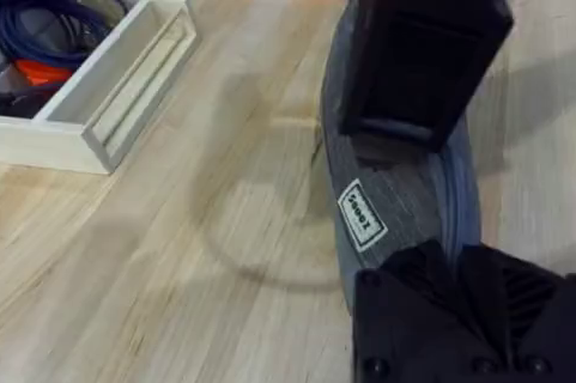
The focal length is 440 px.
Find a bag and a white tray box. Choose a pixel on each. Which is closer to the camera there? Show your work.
Bag: at (404, 205), depth ≈ 22.4 cm
White tray box: at (92, 89), depth ≈ 33.9 cm
Compare the depths: 22.4 < 33.9
Answer: bag
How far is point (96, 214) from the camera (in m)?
0.303
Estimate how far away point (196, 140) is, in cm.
34.3
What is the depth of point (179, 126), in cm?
35.3
